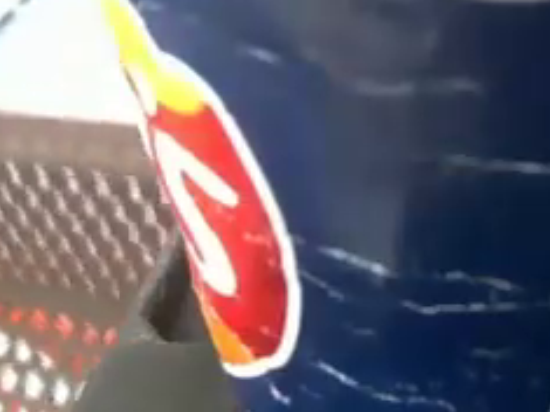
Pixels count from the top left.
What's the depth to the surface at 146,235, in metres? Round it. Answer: about 0.23 metres
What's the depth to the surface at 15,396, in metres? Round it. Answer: about 0.27 metres
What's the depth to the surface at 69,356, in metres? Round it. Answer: about 0.27 metres
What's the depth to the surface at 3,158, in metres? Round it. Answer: about 0.23 metres
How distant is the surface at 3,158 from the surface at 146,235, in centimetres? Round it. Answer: about 5 centimetres
